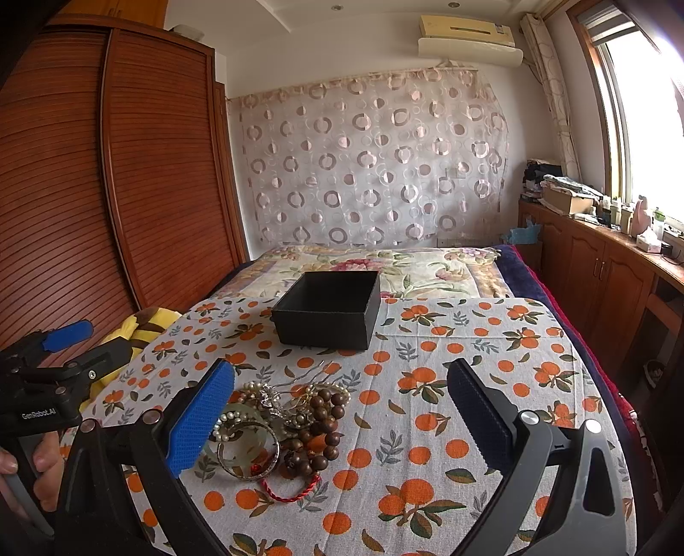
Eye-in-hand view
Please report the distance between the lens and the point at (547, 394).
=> Somewhere near 8 inches.
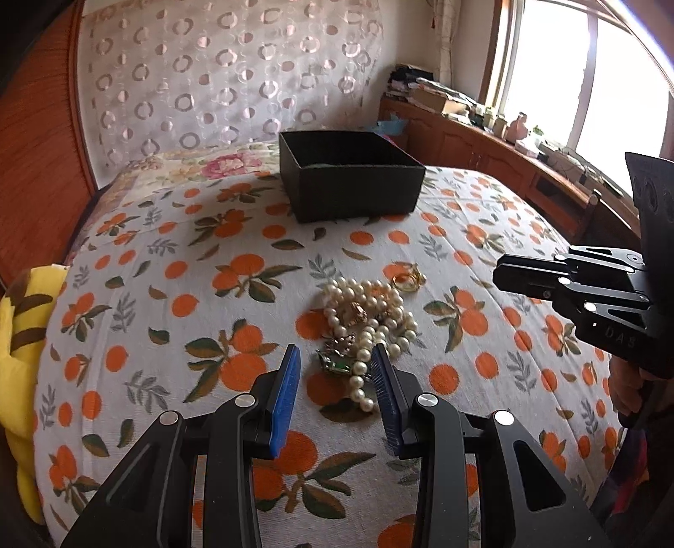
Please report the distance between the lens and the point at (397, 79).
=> Somewhere near 64 inches.
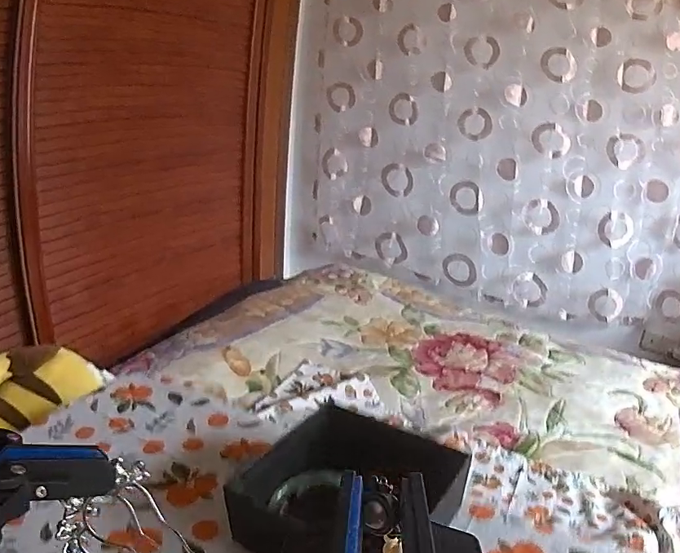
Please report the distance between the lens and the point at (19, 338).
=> Somewhere near 35 inches.
